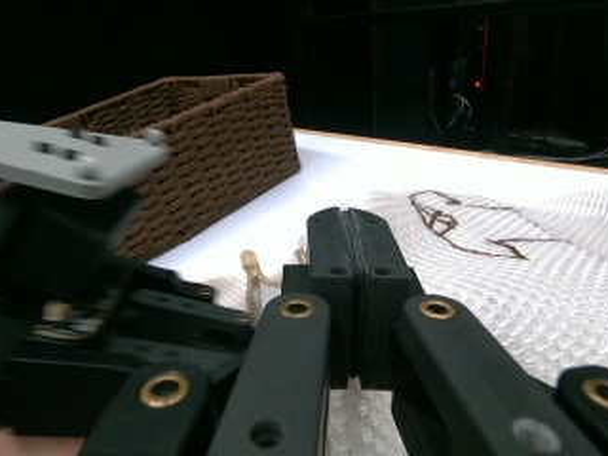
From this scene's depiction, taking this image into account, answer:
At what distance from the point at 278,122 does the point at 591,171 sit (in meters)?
0.340

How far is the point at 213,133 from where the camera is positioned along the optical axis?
0.437 metres

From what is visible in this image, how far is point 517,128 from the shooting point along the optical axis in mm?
1898

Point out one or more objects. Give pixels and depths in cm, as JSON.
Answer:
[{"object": "basket", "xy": [209, 143], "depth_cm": 43.4}, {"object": "bag", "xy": [570, 265], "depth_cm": 28.7}]

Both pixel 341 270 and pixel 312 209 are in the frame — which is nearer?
pixel 341 270

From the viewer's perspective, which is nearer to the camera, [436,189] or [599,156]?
[436,189]

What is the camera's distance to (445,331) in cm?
6.7

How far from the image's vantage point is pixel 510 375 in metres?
0.057

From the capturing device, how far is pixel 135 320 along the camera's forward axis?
15.5 cm

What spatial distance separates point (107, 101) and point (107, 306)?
0.540 metres

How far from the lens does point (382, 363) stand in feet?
0.281

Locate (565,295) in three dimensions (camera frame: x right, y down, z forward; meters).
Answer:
(0.168, 0.043, 0.262)

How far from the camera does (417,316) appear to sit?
2.82 inches

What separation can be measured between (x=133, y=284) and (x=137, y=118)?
531mm

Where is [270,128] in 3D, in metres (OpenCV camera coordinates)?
(-0.039, -0.118, 0.491)

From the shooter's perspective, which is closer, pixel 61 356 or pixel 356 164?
pixel 61 356

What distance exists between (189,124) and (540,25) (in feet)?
5.892

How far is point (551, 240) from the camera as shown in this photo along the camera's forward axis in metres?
0.317
